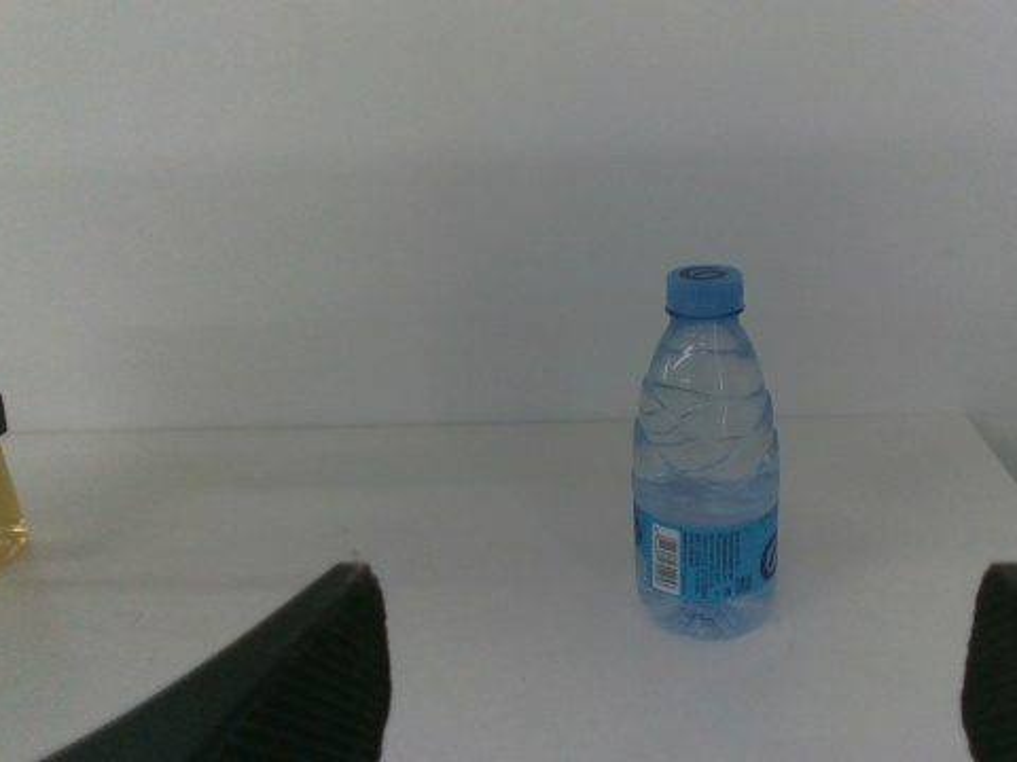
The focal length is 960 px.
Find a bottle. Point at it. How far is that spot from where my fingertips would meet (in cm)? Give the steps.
Where the fingertips would meet: at (673, 644), depth: about 11.9 cm
Bottle: at (704, 437), depth: about 39.3 cm
Ahead = object depth - fingertip depth = 39.3 - 11.9 = 27.4 cm
Right of the fingertips: about 3.0 cm
Down from the fingertips: about -1.1 cm
Distance = sqrt(ahead^2 + right^2 + down^2) = sqrt(27.4^2 + 3.0^2 + (-1.1)^2) = 27.6 cm
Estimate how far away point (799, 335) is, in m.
0.615
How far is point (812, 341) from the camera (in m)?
0.617
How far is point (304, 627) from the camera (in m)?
0.098
